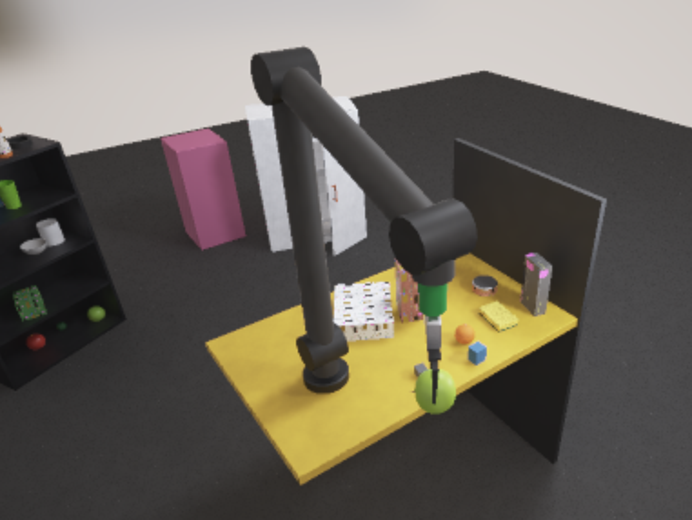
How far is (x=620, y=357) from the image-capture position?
2.457 metres

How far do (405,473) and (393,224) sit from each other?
1.465m

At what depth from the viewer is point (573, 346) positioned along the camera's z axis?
5.634ft

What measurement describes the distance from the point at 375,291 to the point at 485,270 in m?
0.436

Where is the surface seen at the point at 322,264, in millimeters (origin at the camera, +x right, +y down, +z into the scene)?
(-51, 11, 1330)

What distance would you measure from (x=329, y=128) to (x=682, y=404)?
80.08 inches

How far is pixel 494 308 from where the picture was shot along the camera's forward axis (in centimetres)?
170.6

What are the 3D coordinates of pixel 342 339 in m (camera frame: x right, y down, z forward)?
(-0.006, 0.204, 1.462)

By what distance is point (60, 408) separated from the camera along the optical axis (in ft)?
8.360

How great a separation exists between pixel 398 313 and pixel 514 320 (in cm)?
36.2

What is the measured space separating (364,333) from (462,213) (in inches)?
34.25

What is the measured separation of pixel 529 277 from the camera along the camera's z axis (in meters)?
1.671

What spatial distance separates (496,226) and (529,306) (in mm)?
310

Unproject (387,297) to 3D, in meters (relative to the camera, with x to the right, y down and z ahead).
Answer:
(0.133, 0.116, 1.746)

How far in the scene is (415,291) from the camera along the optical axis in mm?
1670

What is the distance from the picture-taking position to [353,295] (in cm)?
177.1

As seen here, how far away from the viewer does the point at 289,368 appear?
5.244 ft

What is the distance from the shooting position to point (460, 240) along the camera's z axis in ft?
2.763
